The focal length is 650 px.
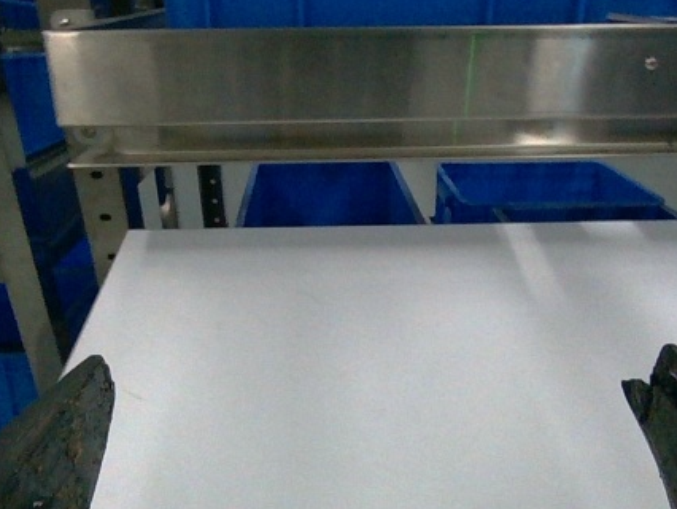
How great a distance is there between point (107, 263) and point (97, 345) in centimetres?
27.2

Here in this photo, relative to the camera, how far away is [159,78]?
1.489ft

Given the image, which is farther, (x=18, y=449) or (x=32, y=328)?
(x=32, y=328)

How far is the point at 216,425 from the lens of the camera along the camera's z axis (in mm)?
380

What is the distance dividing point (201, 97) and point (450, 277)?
0.235 m

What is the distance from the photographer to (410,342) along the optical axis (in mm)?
446

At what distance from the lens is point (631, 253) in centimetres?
54.5

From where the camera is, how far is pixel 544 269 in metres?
0.523

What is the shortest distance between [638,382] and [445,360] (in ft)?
1.088

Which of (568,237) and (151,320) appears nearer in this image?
(151,320)

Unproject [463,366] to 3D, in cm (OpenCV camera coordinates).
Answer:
(8.1, 7.4, 42.7)

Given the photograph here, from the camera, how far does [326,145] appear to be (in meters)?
0.494

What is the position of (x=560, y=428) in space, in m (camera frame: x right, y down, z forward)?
(0.129, 0.102, 0.381)

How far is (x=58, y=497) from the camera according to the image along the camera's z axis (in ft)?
0.269

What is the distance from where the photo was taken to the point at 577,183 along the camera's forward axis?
5.036 feet

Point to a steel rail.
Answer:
[439,83]

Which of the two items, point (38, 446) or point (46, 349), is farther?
point (46, 349)

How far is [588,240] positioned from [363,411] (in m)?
0.282
